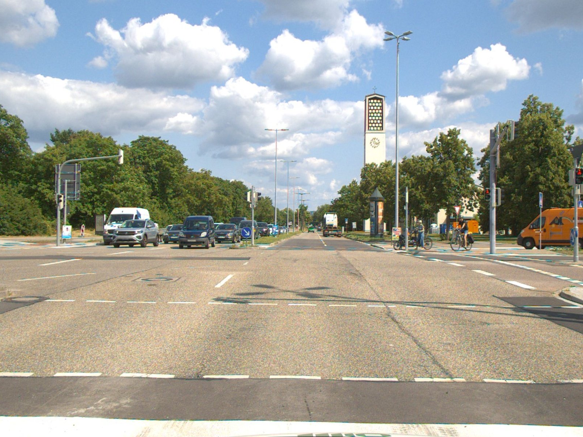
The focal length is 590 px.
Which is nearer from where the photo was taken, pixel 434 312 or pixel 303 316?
pixel 303 316

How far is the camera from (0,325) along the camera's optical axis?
8023mm

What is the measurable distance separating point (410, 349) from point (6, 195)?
185 feet

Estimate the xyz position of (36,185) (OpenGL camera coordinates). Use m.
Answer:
(-28.10, 3.44, -65.99)

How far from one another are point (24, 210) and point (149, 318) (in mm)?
53506

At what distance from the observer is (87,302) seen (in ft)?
33.6

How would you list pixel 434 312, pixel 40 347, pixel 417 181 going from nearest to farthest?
pixel 40 347, pixel 434 312, pixel 417 181

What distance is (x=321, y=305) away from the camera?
33.5 ft

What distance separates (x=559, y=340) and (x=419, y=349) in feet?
6.40

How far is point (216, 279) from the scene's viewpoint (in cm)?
1395

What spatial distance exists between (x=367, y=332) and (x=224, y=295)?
4120 millimetres

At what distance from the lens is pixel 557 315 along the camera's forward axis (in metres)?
9.31

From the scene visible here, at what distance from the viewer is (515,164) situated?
187 feet

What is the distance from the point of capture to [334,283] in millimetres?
13400

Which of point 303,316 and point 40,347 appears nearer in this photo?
point 40,347

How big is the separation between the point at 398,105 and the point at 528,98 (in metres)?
21.7

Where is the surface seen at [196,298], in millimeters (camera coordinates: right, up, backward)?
(-1720, -1397, -10807)

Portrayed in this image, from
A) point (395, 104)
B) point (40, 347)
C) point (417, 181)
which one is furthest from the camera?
point (417, 181)

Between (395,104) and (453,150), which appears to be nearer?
(395,104)

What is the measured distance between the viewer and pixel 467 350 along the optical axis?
6.93m

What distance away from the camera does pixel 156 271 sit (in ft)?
53.0

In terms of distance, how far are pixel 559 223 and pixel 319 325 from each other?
31037 mm

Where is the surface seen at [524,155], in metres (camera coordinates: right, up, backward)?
(21.77, 5.61, -54.29)
